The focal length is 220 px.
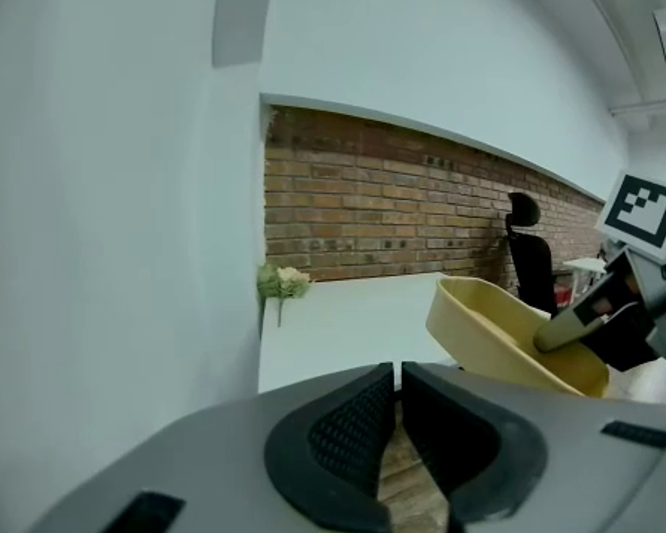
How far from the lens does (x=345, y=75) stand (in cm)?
65.5

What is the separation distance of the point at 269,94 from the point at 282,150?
21.0 cm

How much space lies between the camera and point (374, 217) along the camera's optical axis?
941mm

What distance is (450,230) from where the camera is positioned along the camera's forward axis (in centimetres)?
103.9

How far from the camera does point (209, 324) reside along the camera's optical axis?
0.695 m

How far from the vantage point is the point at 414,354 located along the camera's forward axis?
1.430ft

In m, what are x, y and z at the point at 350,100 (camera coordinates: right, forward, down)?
(0.033, 0.682, -0.579)

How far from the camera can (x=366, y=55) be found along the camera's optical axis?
64.7 cm

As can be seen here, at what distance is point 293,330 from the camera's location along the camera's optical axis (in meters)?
0.562

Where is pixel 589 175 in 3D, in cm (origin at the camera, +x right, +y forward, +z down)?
(230.2, 112.8, -85.5)

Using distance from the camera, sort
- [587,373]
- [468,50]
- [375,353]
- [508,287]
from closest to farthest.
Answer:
1. [587,373]
2. [375,353]
3. [468,50]
4. [508,287]

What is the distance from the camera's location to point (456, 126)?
0.779 metres

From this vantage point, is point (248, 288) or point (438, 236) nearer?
point (248, 288)

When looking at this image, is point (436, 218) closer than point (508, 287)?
Yes

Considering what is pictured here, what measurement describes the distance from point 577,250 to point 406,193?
7.225ft

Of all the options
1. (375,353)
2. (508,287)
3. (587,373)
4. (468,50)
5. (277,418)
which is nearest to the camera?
(277,418)

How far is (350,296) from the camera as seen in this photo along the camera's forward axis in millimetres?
789

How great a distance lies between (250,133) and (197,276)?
0.439 metres

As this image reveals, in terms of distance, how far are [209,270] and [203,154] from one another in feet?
1.088

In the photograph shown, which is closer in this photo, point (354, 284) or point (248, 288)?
point (248, 288)

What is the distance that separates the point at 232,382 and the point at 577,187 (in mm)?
2694

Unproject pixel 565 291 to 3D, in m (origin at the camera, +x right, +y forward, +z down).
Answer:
(1.705, 1.120, 0.225)

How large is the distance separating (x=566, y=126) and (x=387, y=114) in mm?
1658
